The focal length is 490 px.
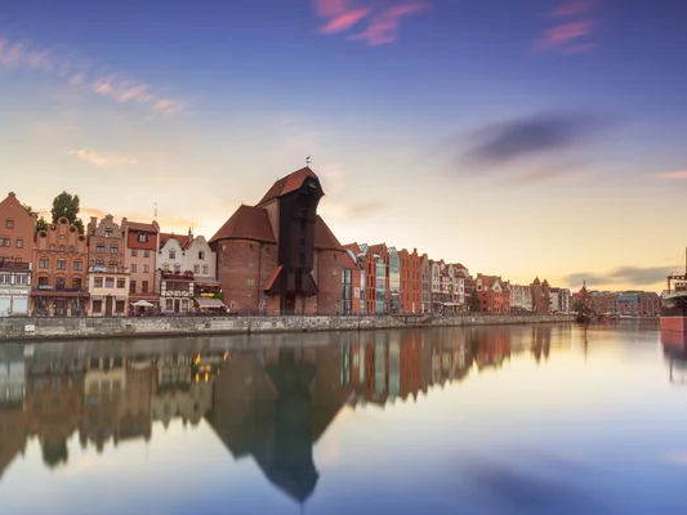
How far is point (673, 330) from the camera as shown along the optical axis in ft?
264

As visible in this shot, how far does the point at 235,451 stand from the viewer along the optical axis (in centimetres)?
1299

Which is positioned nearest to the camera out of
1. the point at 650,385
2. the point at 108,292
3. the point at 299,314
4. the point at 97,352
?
the point at 650,385

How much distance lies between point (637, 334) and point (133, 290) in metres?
75.2

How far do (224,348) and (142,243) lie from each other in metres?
23.4

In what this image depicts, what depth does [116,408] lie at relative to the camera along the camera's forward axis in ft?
56.2

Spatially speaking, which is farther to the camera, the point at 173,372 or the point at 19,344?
the point at 19,344

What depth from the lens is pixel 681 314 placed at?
254 ft

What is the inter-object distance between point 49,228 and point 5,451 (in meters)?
43.2

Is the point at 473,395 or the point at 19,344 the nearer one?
the point at 473,395

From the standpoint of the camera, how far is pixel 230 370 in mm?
26786

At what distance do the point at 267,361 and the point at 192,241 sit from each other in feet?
105

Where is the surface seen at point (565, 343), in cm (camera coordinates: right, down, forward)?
(2531, 980, 5636)

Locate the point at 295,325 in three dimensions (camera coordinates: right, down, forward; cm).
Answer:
(-569, 804, 5764)

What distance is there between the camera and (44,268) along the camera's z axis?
158 ft

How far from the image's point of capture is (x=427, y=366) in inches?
1242

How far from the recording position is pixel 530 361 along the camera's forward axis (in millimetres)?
37037

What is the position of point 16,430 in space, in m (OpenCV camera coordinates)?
(-9.62, 5.09, 14.03)

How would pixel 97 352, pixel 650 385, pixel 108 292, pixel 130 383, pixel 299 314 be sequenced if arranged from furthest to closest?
pixel 299 314, pixel 108 292, pixel 97 352, pixel 650 385, pixel 130 383

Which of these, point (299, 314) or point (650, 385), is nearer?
point (650, 385)

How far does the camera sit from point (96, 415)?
1605 centimetres

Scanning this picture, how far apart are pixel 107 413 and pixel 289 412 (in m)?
6.19

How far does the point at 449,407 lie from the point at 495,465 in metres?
6.96
